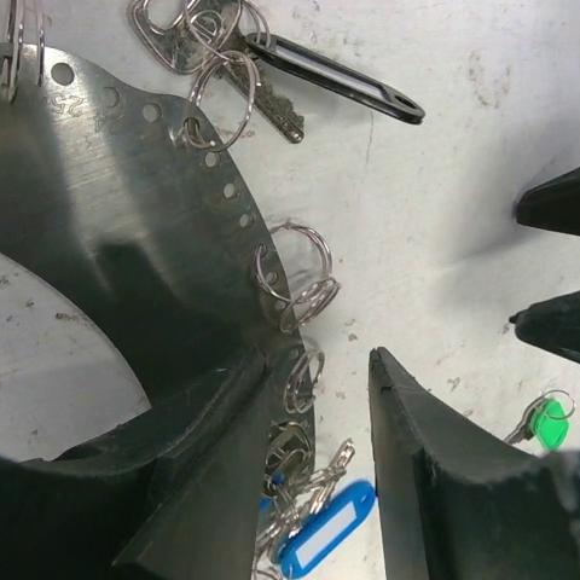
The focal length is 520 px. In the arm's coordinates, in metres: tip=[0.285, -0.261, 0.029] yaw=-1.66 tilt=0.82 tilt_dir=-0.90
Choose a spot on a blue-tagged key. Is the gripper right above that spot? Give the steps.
Blue-tagged key: pixel (335, 522)
Going straight down, the gripper lands at: (279, 332)
Gap right in the image ≈ 0.022 m
Gap up in the image ≈ -0.089 m
Image right, in the arm's axes = (cos(yaw), sin(yaw)) = (cos(-1.66), sin(-1.66)) = (-0.089, -0.996)
Image up, in the arm's axes = (-sin(yaw), cos(yaw)) = (0.996, -0.089)
Move = gap right * image right + gap up * image up = 0.022 * (-0.089, -0.996) + (-0.089) * (0.996, -0.089) = (-0.091, -0.014) m
New position = tip + move = (0.285, -0.261) + (-0.091, -0.014) = (0.194, -0.275) m
Distance to move = sqrt((-0.091)^2 + (-0.014)^2) = 0.092 m
Lined up (within 0.02 m)? 0.092 >= 0.02, so no
